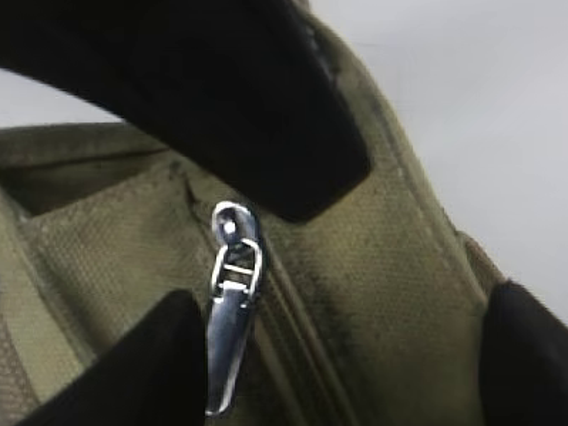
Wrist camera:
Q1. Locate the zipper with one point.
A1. [315, 383]

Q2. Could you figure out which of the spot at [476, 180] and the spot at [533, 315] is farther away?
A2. spot at [476, 180]

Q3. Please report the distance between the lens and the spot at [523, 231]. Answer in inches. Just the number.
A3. 11.1

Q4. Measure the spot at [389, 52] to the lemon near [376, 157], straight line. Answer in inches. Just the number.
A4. No lemon visible.

